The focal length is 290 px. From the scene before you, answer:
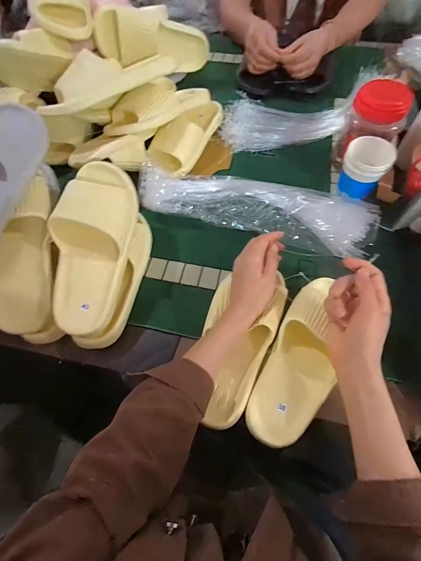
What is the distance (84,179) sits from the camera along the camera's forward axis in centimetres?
45.5

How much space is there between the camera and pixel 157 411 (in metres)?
0.31

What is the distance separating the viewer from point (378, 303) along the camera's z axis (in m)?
0.33

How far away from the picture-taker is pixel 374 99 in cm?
49.2

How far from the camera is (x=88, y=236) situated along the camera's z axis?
423mm

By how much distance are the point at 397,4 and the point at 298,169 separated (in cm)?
98.6

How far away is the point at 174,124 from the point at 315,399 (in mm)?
579

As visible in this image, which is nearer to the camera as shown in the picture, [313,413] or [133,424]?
[133,424]

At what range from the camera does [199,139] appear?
1.995 feet

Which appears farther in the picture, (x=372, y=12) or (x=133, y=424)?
(x=372, y=12)

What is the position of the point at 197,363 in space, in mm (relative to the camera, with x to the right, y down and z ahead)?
(-17, 104, 368)

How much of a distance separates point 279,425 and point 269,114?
1.992 ft

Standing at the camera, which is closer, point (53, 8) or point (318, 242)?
point (318, 242)

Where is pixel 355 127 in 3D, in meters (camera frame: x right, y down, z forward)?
(0.260, -0.275, 0.527)

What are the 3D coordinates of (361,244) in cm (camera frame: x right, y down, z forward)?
(24.0, -5.6, 46.6)

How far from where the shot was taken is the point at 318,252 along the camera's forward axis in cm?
49.4

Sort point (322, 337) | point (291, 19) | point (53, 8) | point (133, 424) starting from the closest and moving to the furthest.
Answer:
point (133, 424)
point (322, 337)
point (53, 8)
point (291, 19)

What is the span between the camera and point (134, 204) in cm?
44.8

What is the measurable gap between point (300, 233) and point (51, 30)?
589 mm

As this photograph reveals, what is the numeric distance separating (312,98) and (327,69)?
6.6cm

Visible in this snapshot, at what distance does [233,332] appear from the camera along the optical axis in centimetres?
38.7

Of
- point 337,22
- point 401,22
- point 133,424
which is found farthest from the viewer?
point 401,22

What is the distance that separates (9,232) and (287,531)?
524 millimetres
